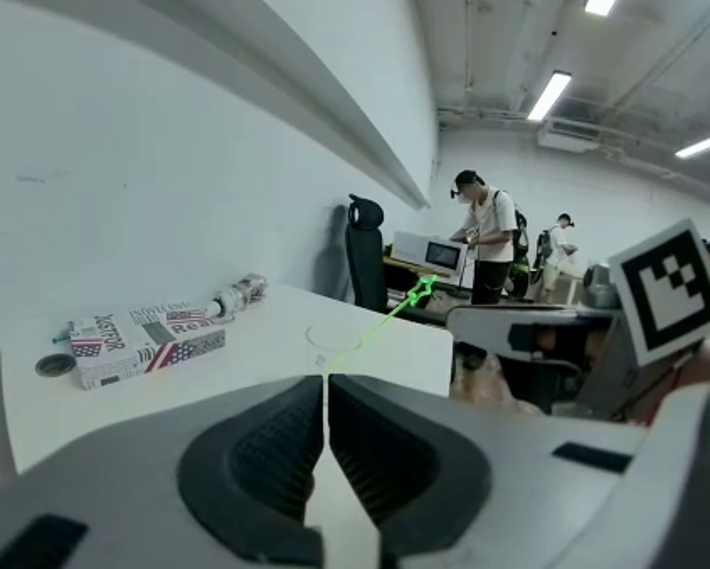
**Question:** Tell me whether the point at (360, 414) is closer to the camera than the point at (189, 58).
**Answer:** yes

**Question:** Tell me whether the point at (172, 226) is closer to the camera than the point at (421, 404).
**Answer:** no

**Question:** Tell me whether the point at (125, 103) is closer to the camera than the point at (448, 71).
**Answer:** yes

